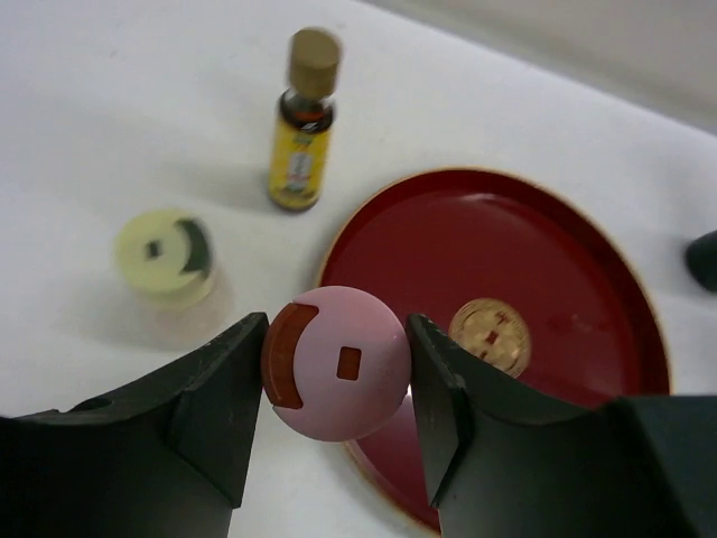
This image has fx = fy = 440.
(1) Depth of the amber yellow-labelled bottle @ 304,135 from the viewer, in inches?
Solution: Approximately 10.8 inches.
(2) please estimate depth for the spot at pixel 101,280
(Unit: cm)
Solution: The depth is 31.1 centimetres.
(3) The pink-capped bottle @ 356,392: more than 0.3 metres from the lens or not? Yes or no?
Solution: No.
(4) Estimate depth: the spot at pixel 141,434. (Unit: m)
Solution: It's 0.063 metres away.
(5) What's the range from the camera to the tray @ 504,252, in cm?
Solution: It's 38.9 centimetres away.
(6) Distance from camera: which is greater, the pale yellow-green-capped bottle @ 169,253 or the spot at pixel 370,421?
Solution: It would be the pale yellow-green-capped bottle @ 169,253.
